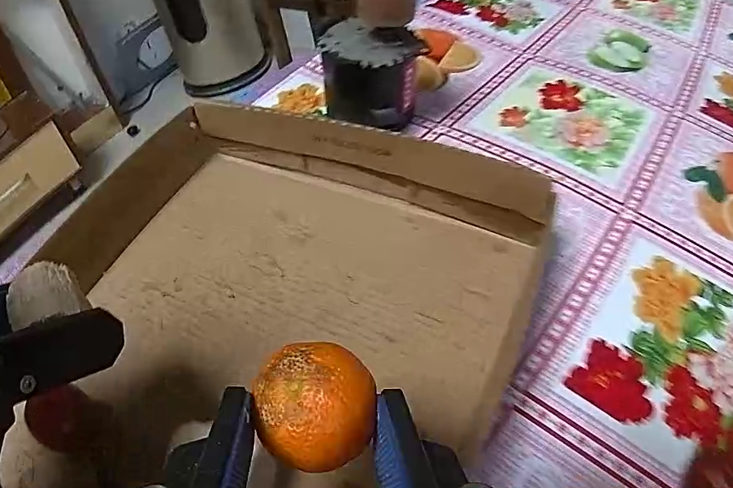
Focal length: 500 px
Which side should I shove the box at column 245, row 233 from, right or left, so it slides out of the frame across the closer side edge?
Right

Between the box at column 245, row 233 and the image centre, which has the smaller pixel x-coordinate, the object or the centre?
The object

